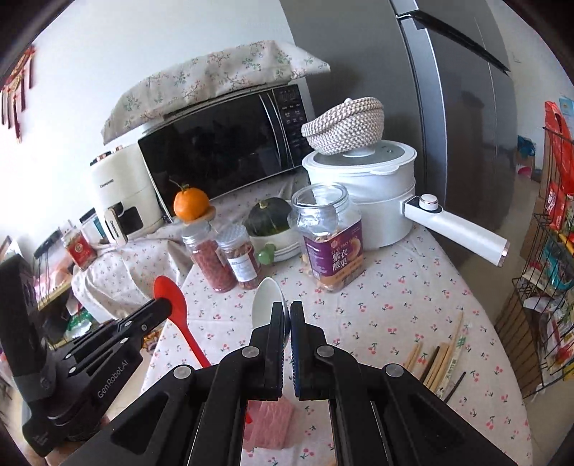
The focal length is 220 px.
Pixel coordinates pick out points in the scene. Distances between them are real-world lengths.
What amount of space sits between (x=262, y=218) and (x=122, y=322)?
341 mm

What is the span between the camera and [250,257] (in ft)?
1.293

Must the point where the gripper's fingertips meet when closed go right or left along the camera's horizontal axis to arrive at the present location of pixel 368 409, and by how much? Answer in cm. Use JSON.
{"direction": "right", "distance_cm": 2.2}

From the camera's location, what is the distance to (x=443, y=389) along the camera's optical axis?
0.588 feet

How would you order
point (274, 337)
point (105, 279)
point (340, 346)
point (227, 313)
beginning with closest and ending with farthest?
point (274, 337) < point (340, 346) < point (227, 313) < point (105, 279)

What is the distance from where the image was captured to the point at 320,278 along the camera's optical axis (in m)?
0.361

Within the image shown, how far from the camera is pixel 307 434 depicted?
196mm

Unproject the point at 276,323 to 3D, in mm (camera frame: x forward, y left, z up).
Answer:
(102, 6, -34)

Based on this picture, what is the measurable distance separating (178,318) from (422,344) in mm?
303

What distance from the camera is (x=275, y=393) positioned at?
0.067 metres

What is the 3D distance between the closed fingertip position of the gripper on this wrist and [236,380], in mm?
69

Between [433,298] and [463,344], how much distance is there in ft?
0.320

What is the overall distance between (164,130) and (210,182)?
192 millimetres

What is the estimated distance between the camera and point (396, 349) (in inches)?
10.13

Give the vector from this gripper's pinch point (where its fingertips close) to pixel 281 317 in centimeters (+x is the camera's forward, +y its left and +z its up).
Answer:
(-2.0, 0.5, 0.4)

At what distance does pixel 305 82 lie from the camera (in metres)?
0.711

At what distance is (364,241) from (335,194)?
131 mm

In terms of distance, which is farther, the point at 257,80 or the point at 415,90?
the point at 257,80

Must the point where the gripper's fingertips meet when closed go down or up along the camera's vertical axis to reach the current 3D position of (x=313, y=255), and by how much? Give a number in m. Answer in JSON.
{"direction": "up", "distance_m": 0.032}

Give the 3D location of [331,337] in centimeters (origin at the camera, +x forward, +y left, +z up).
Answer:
(30.6, -6.4, -12.6)

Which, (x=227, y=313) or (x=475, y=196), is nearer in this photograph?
(x=227, y=313)

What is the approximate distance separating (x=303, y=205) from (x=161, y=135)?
41.2cm

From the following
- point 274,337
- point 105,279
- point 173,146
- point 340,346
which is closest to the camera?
point 274,337

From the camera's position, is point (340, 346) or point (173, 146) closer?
point (340, 346)

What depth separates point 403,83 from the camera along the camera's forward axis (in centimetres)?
35.3

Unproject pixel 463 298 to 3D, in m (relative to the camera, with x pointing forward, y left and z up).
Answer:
(0.273, -0.286, -0.077)

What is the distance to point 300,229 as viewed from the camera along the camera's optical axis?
332 millimetres
